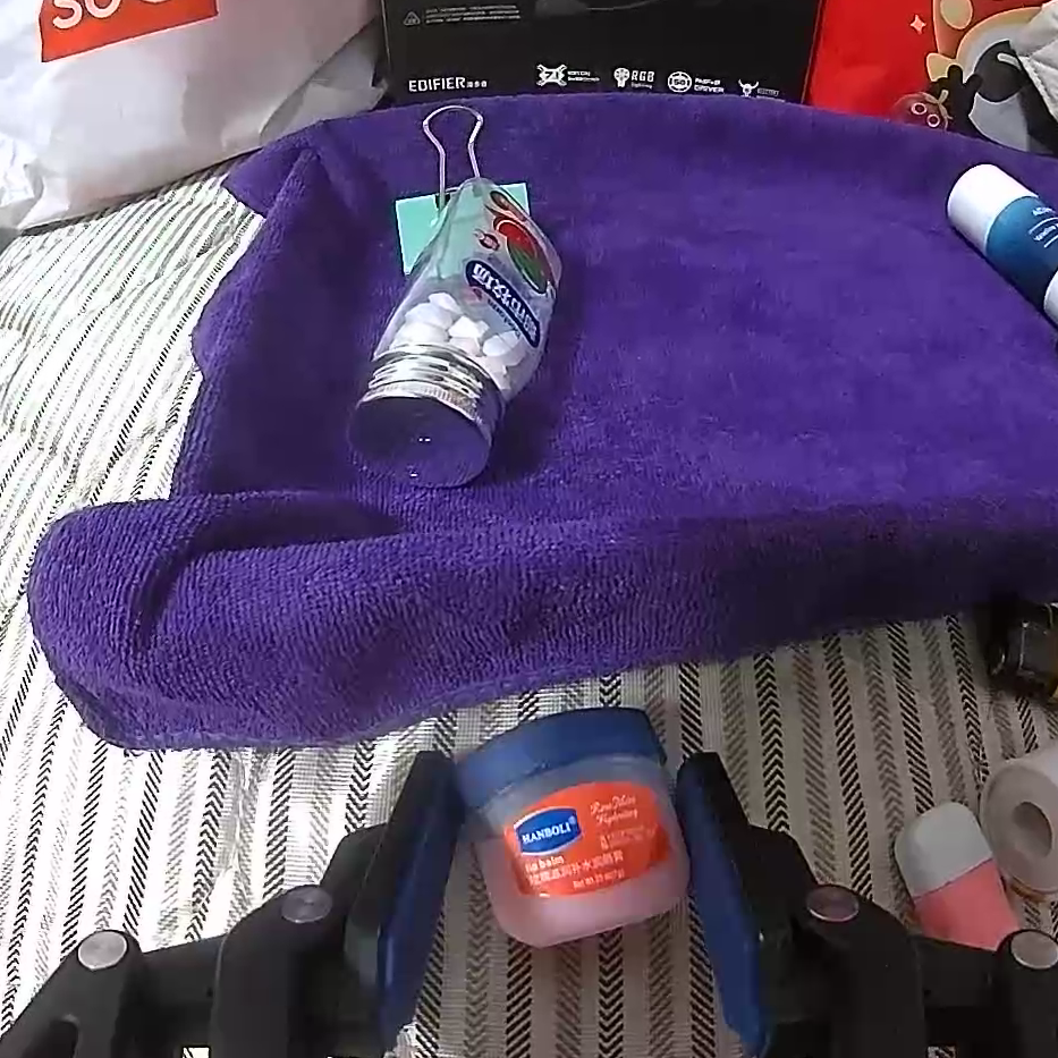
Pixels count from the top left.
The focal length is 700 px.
From the viewpoint of someone facing the lens, which side is the small white bottle at pixel column 1027, row 240 on when compared to the blue-lidded balm jar at pixel column 580, row 845, right or left?
Answer: left
By the rule that equal-sized things look smaller with distance, which of two equal-sized objects at these positions would seem smallest, the small white bottle at pixel column 1027, row 240 or the blue-lidded balm jar at pixel column 580, row 845?
Answer: the small white bottle
With the camera turned upside down around its lens axis, which side of the small white bottle at pixel column 1027, row 240 would the blue-lidded balm jar at pixel column 580, row 845 be on, left or right?
Answer: right
If a sonar at the camera pinged, whose echo would come back last, the blue-lidded balm jar at pixel column 580, row 845 or the small white bottle at pixel column 1027, row 240?
Answer: the small white bottle
